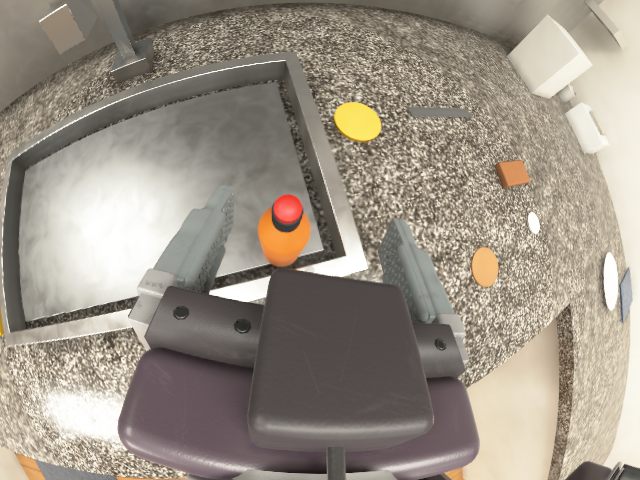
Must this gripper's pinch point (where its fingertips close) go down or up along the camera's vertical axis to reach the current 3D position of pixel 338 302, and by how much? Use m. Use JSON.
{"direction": "down", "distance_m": 0.024}

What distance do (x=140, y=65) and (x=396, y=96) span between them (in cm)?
64.3

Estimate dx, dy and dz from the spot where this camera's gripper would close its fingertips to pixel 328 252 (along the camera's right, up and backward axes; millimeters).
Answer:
(20, -34, -298)

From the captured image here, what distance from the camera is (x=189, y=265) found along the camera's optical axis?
90 millimetres

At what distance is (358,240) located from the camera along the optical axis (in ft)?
1.331

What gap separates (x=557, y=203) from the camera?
624 millimetres

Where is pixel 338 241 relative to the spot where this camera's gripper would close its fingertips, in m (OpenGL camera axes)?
(0.035, -0.014, -0.263)

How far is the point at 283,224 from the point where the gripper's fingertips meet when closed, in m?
0.069

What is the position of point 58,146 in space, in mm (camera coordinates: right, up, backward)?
(-640, 229, -381)

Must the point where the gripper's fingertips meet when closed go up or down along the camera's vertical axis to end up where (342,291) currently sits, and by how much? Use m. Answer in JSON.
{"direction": "down", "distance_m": 0.023}

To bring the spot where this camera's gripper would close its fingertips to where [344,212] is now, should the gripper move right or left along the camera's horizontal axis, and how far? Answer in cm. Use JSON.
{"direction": "right", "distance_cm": 4.4}

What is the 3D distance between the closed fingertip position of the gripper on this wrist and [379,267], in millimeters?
335

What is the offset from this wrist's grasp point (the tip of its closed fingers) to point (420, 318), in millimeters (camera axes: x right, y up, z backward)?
(47, -44, 58)

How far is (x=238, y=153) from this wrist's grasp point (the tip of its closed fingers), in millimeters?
355

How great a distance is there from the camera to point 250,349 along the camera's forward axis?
0.061 meters

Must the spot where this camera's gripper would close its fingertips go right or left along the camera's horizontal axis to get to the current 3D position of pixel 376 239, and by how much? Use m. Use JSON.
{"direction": "right", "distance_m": 0.109}

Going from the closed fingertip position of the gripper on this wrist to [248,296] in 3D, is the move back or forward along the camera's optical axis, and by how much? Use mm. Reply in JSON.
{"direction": "forward", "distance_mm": 203}

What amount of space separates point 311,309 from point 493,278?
610 mm

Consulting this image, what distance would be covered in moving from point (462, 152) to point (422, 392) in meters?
0.672

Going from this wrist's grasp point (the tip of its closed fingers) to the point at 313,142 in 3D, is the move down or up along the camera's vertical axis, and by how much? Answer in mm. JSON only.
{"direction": "up", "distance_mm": 155}
